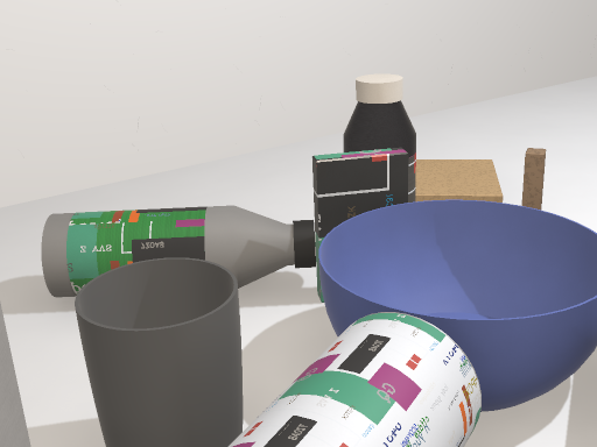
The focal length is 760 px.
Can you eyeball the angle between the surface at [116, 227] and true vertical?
59°.
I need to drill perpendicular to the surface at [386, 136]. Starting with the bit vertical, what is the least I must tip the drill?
66°.
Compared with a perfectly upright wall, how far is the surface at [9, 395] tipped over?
0°.
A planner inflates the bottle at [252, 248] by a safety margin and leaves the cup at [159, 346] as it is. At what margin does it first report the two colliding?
10cm.
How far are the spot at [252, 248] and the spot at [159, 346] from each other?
18cm.
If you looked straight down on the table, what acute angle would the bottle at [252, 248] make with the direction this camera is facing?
90°.
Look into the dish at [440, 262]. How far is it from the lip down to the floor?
6cm.
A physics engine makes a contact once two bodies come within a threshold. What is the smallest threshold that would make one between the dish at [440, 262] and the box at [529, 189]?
13cm.
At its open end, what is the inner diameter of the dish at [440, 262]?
14cm.
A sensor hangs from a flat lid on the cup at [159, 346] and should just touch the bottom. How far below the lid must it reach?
7cm.
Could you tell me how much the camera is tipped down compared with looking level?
22°.
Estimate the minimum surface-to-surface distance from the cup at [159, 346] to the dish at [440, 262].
5cm.
